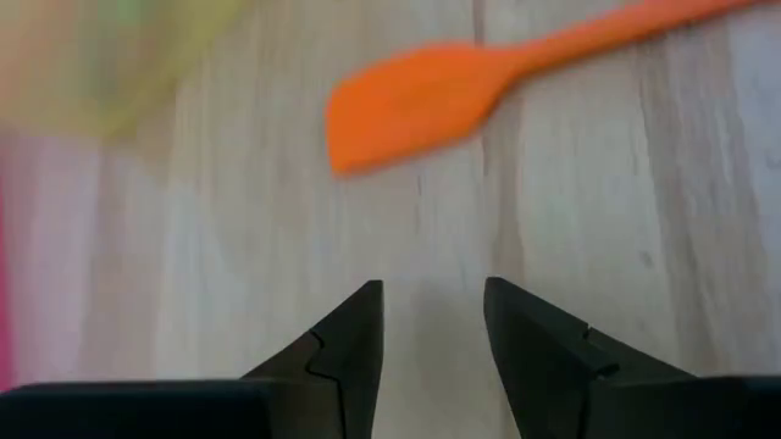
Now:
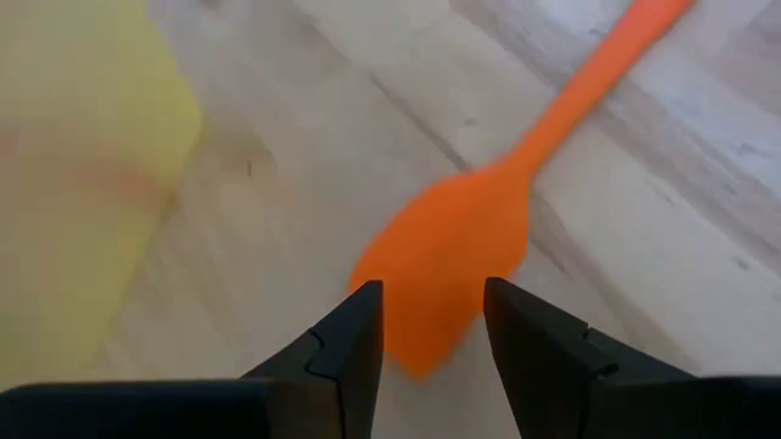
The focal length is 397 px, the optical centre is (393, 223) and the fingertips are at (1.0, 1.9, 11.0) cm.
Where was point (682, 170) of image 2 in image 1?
[676, 147]
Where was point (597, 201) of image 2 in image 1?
[565, 127]
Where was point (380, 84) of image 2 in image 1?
out of view
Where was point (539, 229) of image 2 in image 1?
[494, 125]
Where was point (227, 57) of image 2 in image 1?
out of view
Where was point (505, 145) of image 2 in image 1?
[530, 37]
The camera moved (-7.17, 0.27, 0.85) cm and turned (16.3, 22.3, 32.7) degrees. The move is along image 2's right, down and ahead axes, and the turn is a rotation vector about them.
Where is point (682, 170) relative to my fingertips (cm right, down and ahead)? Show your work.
Same point in image 1: (676, 147)
Lens distortion: small
With the camera's turn undone = (676, 147) rotated by (-16.3, -22.3, -32.7) degrees = (446, 184)
Parallax in x = 446 − 682 = -236 px
Pixels from centre = 446 − 393 = 53 px
Depth = (focal length × move right − pixels from centre × move ahead) / parallax = (397 × (-7.17) − 53 × 0.85) / (-236) = (-2846.49 − 45.05) / (-236) = -2891.54 / (-236) = 12.3 cm
Right of the camera ≈ 9.1 cm
Down from the camera ≈ -1.7 cm
From the fingertips = (right, down, depth) − fingertips = (9.1, -1.7, 12.3) − (1.0, 1.9, 11.0) = (8.1, -3.6, 1.3) cm
Would the fingertips close on that exact spot? no
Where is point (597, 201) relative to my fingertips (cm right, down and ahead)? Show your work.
Same point in image 1: (565, 127)
Lens distortion: small
With the camera's turn undone = (565, 127) rotated by (-16.3, -22.3, -32.7) degrees = (364, 212)
Parallax in x = 364 − 597 = -233 px
Pixels from centre = 364 − 393 = -29 px
Depth = (focal length × move right − pixels from centre × move ahead) / parallax = (397 × (-7.17) − (-29) × 0.85) / (-233) = (-2846.49 − (-24.65)) / (-233) = -2821.84 / (-233) = 12.1 cm
Right of the camera = (x − centre x) × depth / focal length = (597 − 393) × 12.1 / 397 = 6.2 cm
Down from the camera = (y − centre y) × depth / focal length = (201 − 223) × 12.1 / 397 = -0.7 cm
From the fingertips = (right, down, depth) − fingertips = (6.2, -0.7, 12.1) − (1.0, 1.9, 11.0) = (5.2, -2.6, 1.1) cm
Would the fingertips close on that exact spot? no
